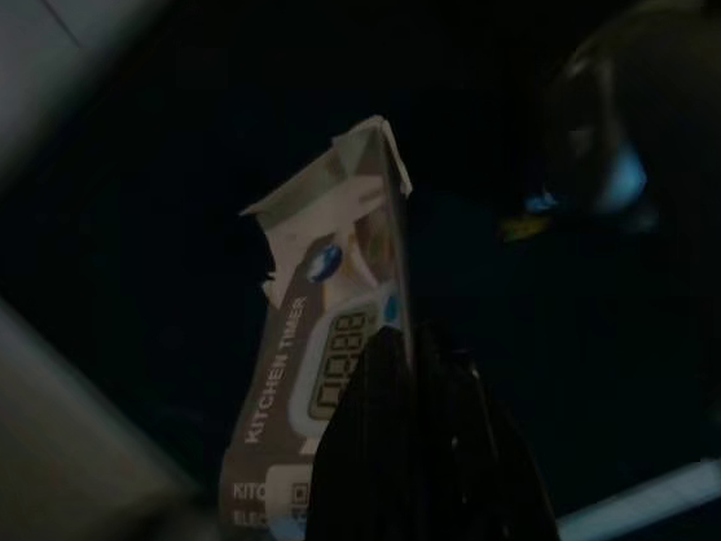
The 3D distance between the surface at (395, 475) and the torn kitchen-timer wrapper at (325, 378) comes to 65 mm.
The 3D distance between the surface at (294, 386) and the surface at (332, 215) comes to 63 mm.
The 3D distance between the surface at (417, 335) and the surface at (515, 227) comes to 285 mm.
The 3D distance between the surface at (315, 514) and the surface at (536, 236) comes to 328 mm.
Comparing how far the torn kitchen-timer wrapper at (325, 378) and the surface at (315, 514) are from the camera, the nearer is the surface at (315, 514).
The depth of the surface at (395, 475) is 69 mm.
